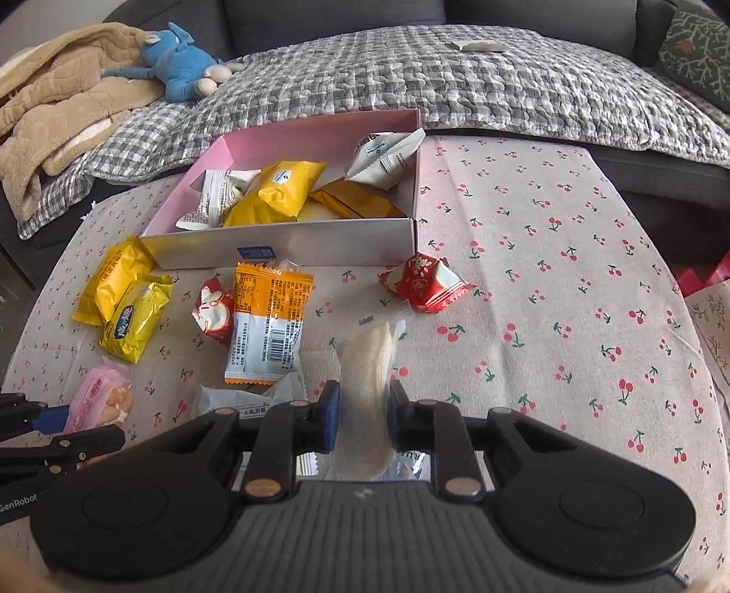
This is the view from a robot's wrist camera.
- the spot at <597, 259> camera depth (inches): 9.1
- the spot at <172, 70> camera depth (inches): 21.2
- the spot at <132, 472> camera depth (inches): 2.1
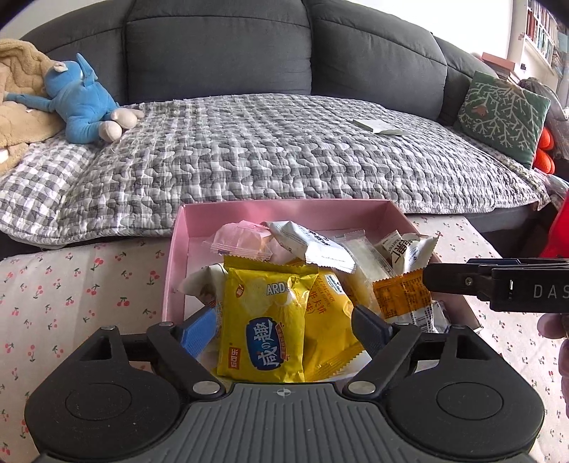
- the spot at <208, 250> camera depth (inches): 11.0
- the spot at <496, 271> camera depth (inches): 3.8
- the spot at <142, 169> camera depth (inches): 11.8
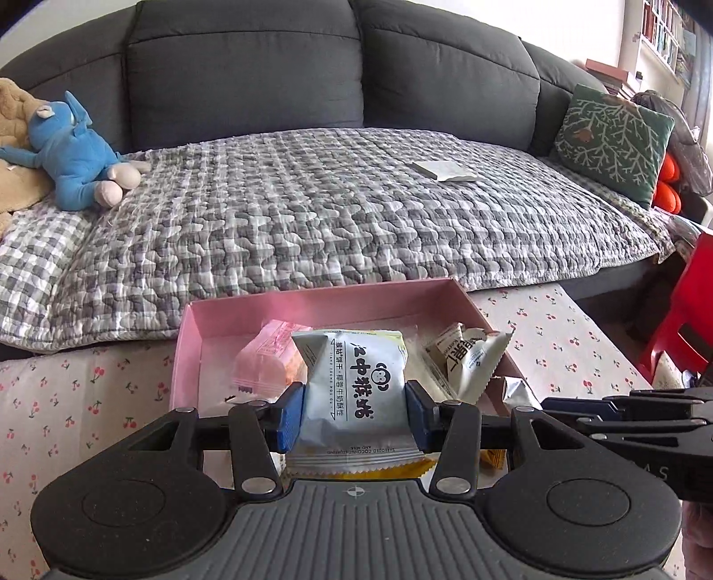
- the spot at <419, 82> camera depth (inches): 27.1
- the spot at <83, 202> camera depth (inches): 14.9
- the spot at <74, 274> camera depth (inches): 10.9
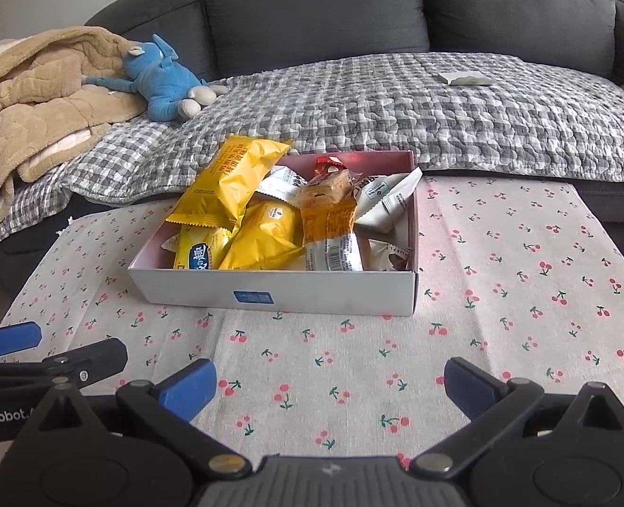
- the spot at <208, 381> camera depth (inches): 4.6
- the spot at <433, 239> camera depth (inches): 12.6
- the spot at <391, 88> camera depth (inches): 18.7
